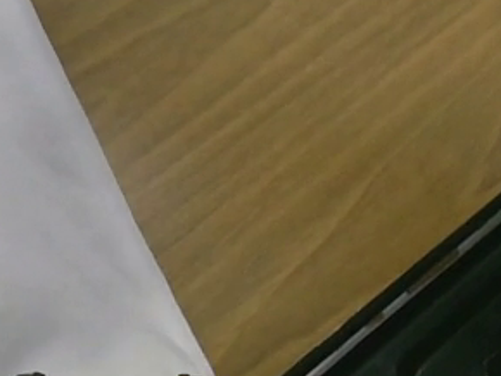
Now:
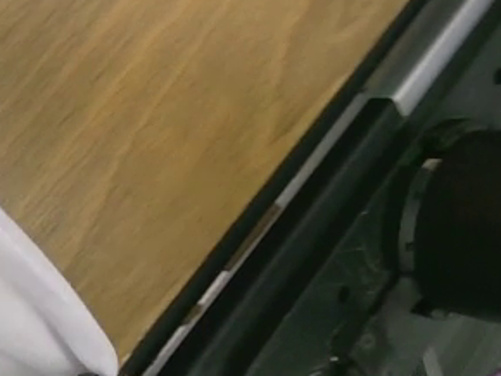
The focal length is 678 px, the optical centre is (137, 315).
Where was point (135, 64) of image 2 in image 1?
[401, 111]
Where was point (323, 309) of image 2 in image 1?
[487, 334]
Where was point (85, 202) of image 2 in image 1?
[344, 199]
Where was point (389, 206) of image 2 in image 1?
out of view
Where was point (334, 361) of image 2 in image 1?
out of view
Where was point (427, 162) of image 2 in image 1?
out of view
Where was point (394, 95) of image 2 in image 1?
out of view
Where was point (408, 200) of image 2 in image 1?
out of view
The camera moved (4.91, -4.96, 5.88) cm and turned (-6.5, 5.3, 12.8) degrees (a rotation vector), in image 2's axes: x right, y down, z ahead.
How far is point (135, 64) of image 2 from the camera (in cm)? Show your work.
Same point in image 1: (401, 111)
Lens distortion: small
With the camera's turn undone = (401, 111) rotated by (6.5, -5.3, -12.8) degrees = (281, -17)
Disparity in x = 281 - 135 = 146 px
Pixels from centre = 281 - 137 = 144 px
Depth = (focal length * move right - pixels from centre * move ahead) / disparity = (678 * 4.91 - 144 * 5.88) / 146 = (3328.98 - 846.72) / 146 = 2482.26 / 146 = 17.0 cm
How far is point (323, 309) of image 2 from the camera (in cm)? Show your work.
Same point in image 1: (487, 334)
Lens distortion: small
With the camera's turn undone = (487, 334) rotated by (6.5, -5.3, -12.8) degrees = (402, 189)
Disparity in y = 189 - 309 = -120 px
Pixels from centre = 189 - 315 = -126 px
Depth = (focal length * move down - pixels from centre * move ahead) / disparity = (678 * (-4.96) - (-126) * 5.88) / (-120) = (-3362.88 - (-740.88)) / (-120) = -2622 / (-120) = 21.9 cm
